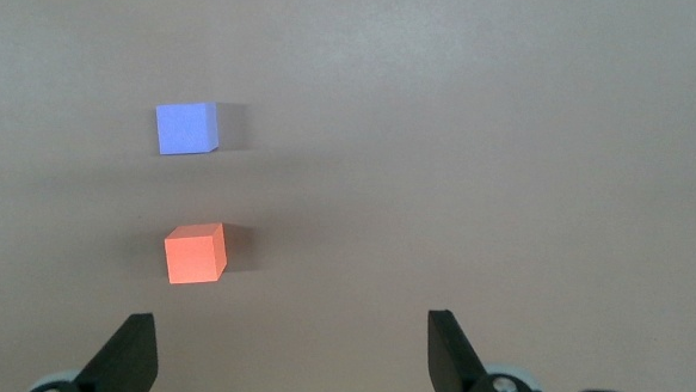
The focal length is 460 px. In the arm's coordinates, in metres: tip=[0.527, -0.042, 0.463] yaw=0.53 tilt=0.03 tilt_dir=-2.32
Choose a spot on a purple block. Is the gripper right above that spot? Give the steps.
Purple block: at (188, 127)
Where the gripper would land: (320, 153)
Error right in the picture ≈ -0.158 m
Error up in the picture ≈ 0.041 m
Picture right, in the arm's axes = (cos(yaw), sin(yaw)) = (cos(0.53), sin(0.53)) = (0.863, 0.506)
Picture up, in the arm's axes = (-sin(yaw), cos(yaw)) = (-0.506, 0.863)
Move = error right · picture right + error up · picture up = -0.158 · (0.863, 0.506) + 0.041 · (-0.506, 0.863) = (-0.157, -0.045) m
Target = tip + move = (0.527, -0.042) + (-0.157, -0.045) = (0.370, -0.087) m
Distance to move = √((-0.157)² + (-0.045)²) = 0.163 m
Lined up (within 0.02 m)? 0.163 ≥ 0.02, so no
